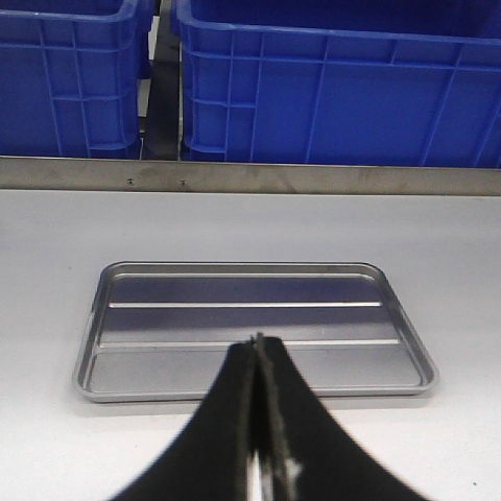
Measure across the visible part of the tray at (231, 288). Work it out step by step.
Real size: about 24.3 cm
Edges: (85, 332), (415, 332)
Size in pixels = 415 - 85 = 330 px
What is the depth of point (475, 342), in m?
0.397
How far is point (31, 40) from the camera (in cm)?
48.2
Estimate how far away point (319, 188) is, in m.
0.599
